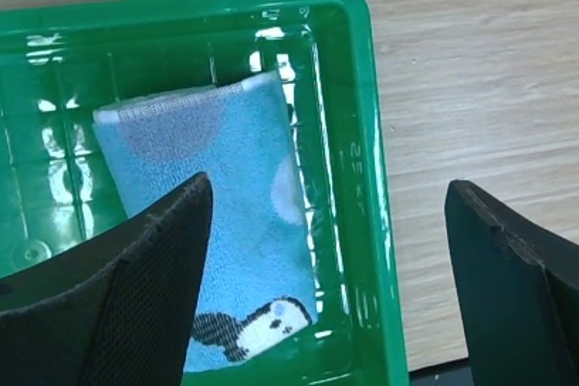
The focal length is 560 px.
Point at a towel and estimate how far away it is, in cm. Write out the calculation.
Pixel: (224, 188)
Edges: (182, 90), (280, 343)
Size in the image = √((280 - 182)² + (343 - 90)²) = 271 px
True size ≈ 13.2 cm
Distance from the camera = focal length · true size / size in the image = 560 · 13.2 / 271 = 27.3 cm
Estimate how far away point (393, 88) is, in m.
0.34
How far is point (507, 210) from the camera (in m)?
0.11
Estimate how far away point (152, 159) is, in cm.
24.6
